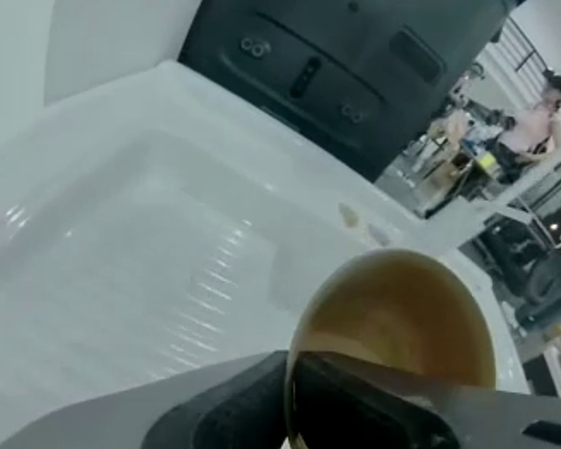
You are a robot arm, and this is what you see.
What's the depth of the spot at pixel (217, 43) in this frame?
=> 44.1 centimeters
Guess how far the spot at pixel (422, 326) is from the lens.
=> 13.0 centimeters
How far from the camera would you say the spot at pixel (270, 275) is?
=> 25.7 centimeters
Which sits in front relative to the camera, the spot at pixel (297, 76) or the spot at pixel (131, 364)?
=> the spot at pixel (131, 364)
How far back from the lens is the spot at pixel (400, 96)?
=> 45.1 centimeters
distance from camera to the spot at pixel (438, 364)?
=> 12.6 centimeters
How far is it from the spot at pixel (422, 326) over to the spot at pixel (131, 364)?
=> 17.8 centimeters
